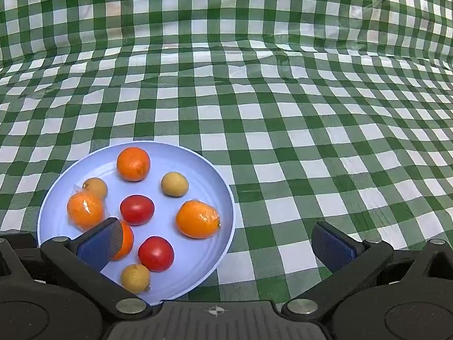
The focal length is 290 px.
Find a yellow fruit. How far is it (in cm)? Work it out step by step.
Pixel: (175, 184)
Endpoints: (161, 184), (188, 184)
Size in pixels = 188 - 161 = 27 px
Physical size ≈ 2.9 cm
Depth = focal length × physical size / size in pixels = 290 × 2.9 / 27 = 31.1 cm
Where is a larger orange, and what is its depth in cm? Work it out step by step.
Pixel: (197, 218)
Endpoints: (178, 211), (217, 229)
Size in pixels = √((217 - 178)² + (229 - 211)²) = 43 px
Physical size ≈ 4.0 cm
Depth = focal length × physical size / size in pixels = 290 × 4.0 / 43 = 27.0 cm
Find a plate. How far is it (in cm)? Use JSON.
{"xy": [197, 256], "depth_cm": 25.5}
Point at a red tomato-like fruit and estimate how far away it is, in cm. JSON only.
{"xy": [156, 253], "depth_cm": 23.5}
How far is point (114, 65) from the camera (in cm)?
51.3
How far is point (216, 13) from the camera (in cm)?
57.1
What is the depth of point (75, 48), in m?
0.557
